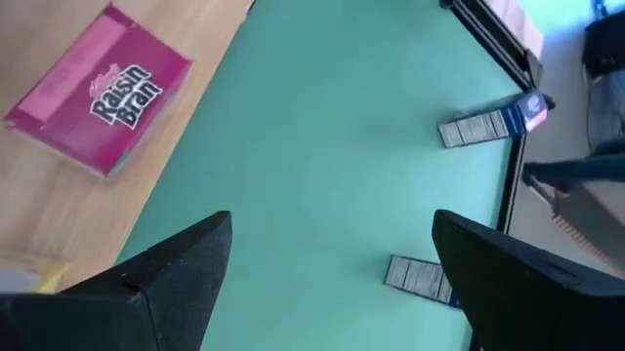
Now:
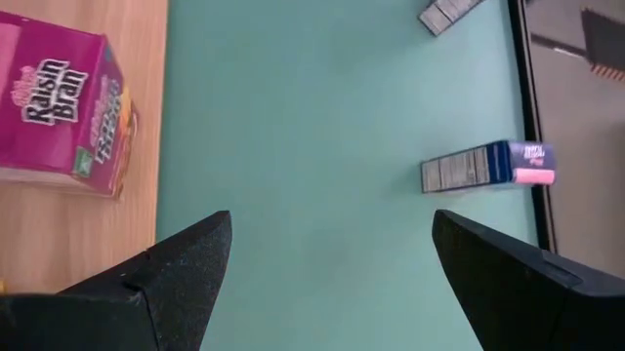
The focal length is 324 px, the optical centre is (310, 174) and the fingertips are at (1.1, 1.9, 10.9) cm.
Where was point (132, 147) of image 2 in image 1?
[149, 143]
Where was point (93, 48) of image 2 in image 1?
[176, 68]
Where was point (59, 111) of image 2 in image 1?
[123, 114]
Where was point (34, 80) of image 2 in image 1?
[116, 79]
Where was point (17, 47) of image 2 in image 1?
[114, 44]
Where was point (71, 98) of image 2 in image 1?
[138, 106]
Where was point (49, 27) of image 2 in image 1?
[150, 39]
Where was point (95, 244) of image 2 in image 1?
[70, 218]
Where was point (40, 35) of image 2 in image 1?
[139, 43]
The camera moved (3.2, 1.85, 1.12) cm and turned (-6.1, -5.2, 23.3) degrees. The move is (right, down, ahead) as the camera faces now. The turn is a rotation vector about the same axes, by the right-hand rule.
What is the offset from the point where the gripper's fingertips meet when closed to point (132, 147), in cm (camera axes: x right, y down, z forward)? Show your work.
In image 1: (149, 143)
Lens distortion: small
With the camera's turn undone = (149, 143) rotated by (6.1, 5.2, -23.3) degrees = (177, 169)
Disparity in x = 177 - 132 = 45 px
Pixels from centre = 177 - 310 = -133 px
Depth = (focal length * move right - pixels from centre * move ahead) / disparity = (324 * 3.2 - (-133) * 1.12) / 45 = (1036.8 - (-148.96)) / 45 = 1185.76 / 45 = 26.4 cm
Right of the camera ≈ -14.7 cm
Down from the camera ≈ -2.2 cm
From the fingertips = (right, down, depth) - fingertips = (-14.7, -2.2, 26.4) - (1.1, 1.9, 10.9) = (-15.8, -4.1, 15.5) cm
Between the fingers? no
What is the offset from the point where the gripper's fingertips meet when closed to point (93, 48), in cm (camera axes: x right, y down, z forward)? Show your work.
In image 1: (176, 68)
Lens distortion: small
With the camera's turn undone = (176, 68) rotated by (6.1, 5.2, -23.3) degrees = (168, 91)
Disparity in x = 168 - 93 = 75 px
Pixels from centre = 168 - 310 = -142 px
Depth = (focal length * move right - pixels from centre * move ahead) / disparity = (324 * 3.2 - (-142) * 1.12) / 75 = (1036.8 - (-159.04)) / 75 = 1195.84 / 75 = 15.9 cm
Right of the camera ≈ -10.8 cm
Down from the camera ≈ -6.3 cm
From the fingertips = (right, down, depth) - fingertips = (-10.8, -6.3, 15.9) - (1.1, 1.9, 10.9) = (-11.9, -8.2, 5.0) cm
Between the fingers? no
